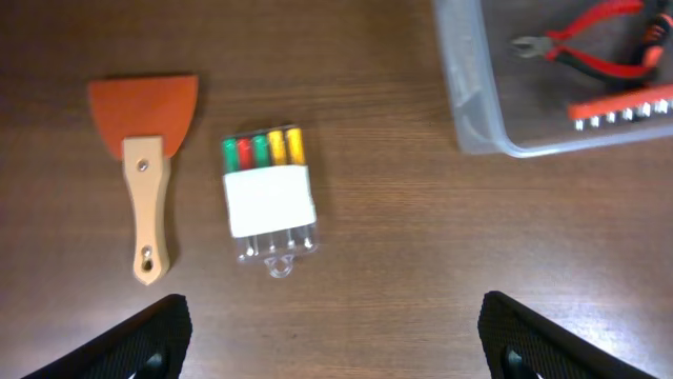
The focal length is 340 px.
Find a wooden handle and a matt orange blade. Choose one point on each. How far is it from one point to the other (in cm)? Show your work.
Wooden handle: at (145, 162), depth ≈ 29.9 cm
Matt orange blade: at (143, 106), depth ≈ 30.0 cm
Offset in the image plane ≈ 4.9 cm
Depth offset = 30.0 - 29.9 = 0.1 cm
Total distance = √(offset in the image plane² + depth offset²) = √(4.9² + 0.1²) = 4.9 cm
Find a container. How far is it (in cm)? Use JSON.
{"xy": [515, 93], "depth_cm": 30.7}
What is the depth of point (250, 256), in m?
0.30
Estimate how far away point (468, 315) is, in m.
0.31
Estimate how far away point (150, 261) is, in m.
0.30
